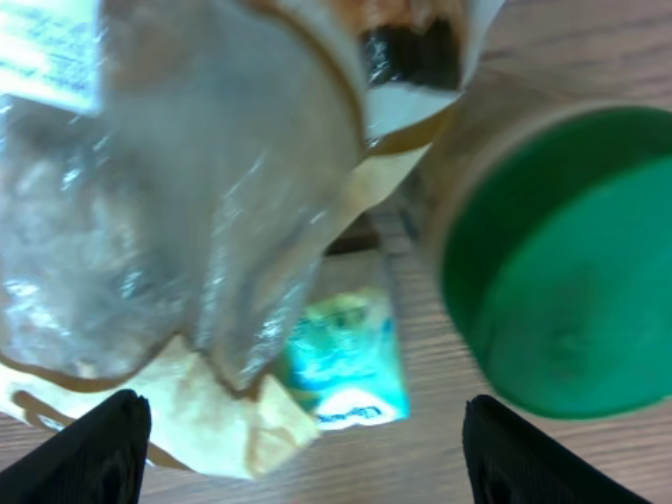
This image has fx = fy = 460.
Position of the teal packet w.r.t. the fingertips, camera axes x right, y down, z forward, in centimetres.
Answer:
0.9, 1.2, 7.4
